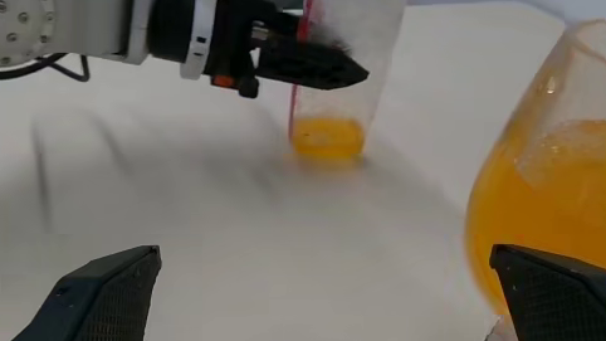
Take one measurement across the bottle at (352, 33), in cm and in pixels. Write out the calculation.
True size ≈ 6.4 cm
Edges: (300, 23), (395, 42)
Apparent size = √((395 − 300)² + (42 − 23)²) = 97 px
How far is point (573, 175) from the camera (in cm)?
13.5
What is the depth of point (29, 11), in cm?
26.5
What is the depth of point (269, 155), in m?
0.390
